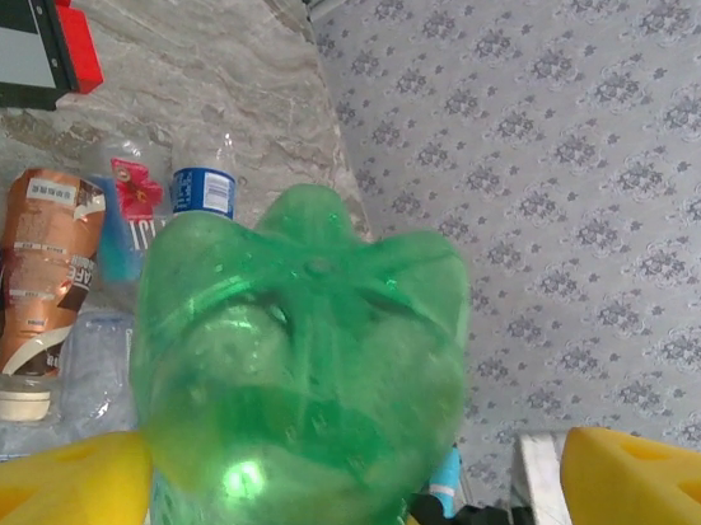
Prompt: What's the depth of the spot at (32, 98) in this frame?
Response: 36.9 centimeters

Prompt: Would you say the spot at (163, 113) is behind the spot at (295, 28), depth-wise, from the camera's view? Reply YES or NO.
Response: NO

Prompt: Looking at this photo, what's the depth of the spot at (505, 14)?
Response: 67.2 centimeters

